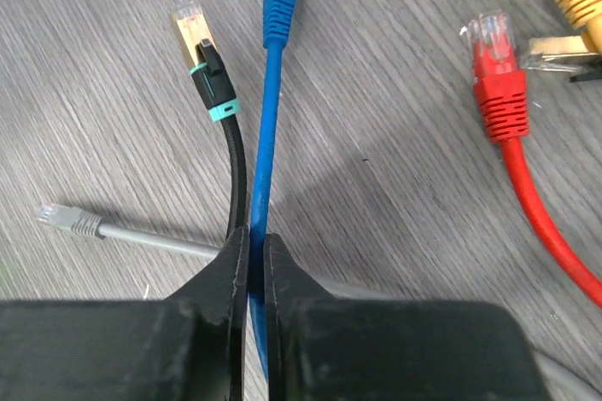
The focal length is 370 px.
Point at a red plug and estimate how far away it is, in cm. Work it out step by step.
Position in the image: (500, 85)
Edges: (485, 14), (510, 138)
Size in the image = √((510 − 485)² + (138 − 14)²) = 126 px
Physical size ≈ 4.4 cm
Distance from the camera = focal length × physical size / size in the image = 370 × 4.4 / 126 = 12.9 cm
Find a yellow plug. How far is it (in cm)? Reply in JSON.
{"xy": [596, 12], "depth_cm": 10.7}
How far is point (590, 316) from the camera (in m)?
0.127
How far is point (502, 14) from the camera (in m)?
0.123
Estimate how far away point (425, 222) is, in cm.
14.2
